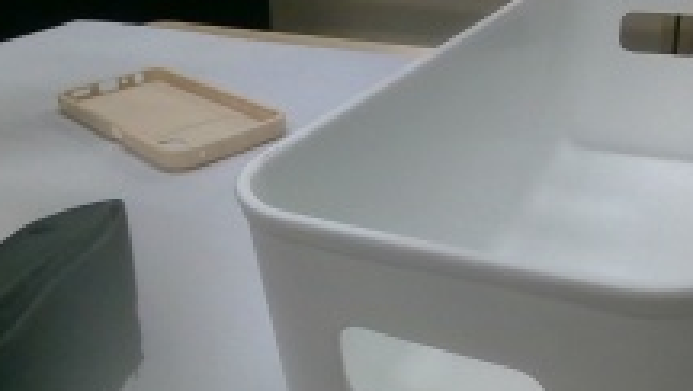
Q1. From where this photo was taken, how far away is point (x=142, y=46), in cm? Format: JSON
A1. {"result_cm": 63.3}

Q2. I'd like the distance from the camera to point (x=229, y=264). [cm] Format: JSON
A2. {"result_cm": 29.9}

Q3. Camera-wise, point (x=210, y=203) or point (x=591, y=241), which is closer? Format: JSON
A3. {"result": "point (x=591, y=241)"}

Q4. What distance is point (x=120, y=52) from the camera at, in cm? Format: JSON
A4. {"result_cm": 62.4}

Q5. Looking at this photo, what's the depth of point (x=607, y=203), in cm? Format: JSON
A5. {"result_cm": 31.9}

